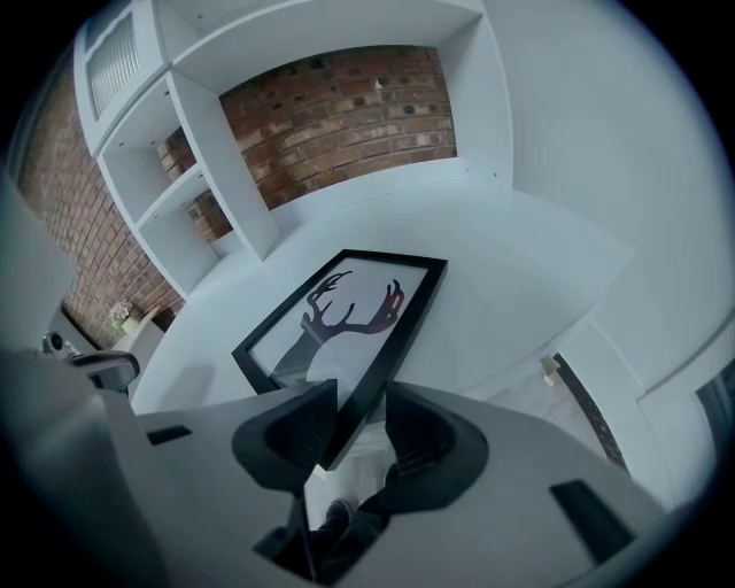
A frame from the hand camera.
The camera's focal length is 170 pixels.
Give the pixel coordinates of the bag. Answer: I can't find the bag in this picture.
